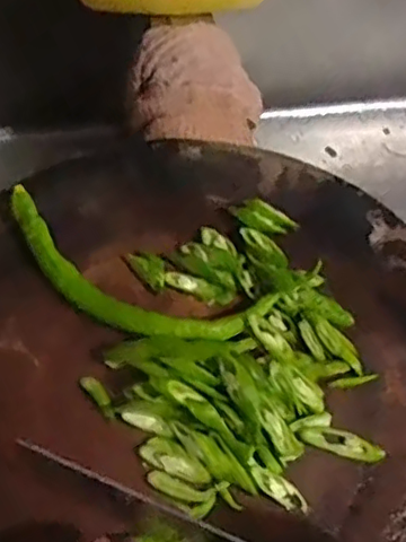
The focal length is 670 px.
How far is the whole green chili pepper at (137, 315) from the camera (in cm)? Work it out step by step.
Endpoints: (11, 199), (266, 312)
Real size ≈ 19.8 cm
Size in pixels = √((266 − 11)² + (312 − 199)²) = 279 px
Depth = focal length × real size / size in pixels = 670 × 19.8 / 279 = 47.5 cm
